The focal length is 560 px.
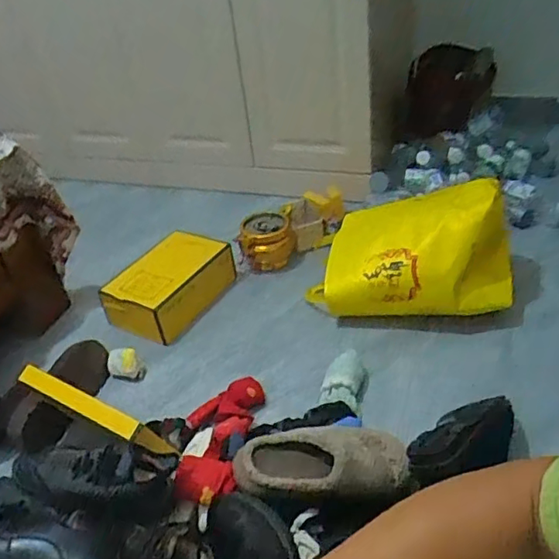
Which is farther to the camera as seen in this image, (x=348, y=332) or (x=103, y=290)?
(x=103, y=290)

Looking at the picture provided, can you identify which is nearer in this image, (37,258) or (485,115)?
(37,258)

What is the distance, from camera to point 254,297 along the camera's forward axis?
4.452ft

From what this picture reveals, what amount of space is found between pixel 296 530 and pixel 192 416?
0.307m

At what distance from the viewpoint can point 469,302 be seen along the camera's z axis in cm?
114.3

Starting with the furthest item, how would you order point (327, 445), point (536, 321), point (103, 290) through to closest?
point (103, 290) → point (536, 321) → point (327, 445)

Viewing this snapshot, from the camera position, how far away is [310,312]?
1245mm

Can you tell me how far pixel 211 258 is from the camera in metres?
1.328

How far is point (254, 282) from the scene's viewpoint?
1418 mm

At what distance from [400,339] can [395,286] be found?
11.4cm

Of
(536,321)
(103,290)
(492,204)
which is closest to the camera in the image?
(492,204)

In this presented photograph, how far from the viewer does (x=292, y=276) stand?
4.690 feet

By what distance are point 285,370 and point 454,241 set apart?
412 mm

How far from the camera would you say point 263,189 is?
182.9 centimetres

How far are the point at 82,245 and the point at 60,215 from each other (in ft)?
1.771

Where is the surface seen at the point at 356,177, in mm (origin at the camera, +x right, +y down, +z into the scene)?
(216, -285, 1578)

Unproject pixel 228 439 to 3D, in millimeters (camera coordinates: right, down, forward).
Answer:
(-81, 252, 888)

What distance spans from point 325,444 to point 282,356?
310mm

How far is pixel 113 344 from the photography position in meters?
1.350

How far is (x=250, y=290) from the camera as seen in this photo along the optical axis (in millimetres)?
1389

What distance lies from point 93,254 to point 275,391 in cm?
93.6

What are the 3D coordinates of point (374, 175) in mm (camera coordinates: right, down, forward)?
(271, -298, 1612)

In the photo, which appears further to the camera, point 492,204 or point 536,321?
point 536,321
